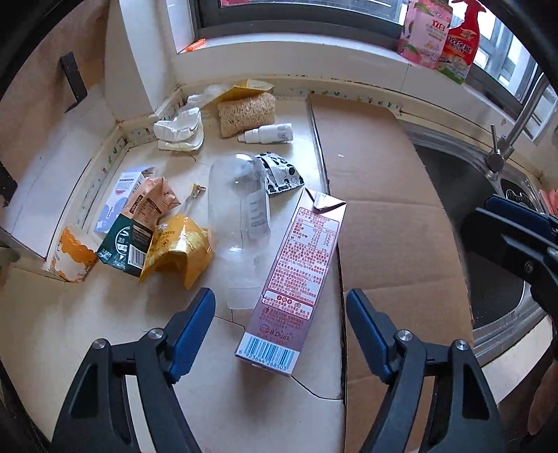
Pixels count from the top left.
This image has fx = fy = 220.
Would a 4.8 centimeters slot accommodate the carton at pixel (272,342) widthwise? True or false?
true
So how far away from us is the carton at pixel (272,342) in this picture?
That's 12 centimeters.
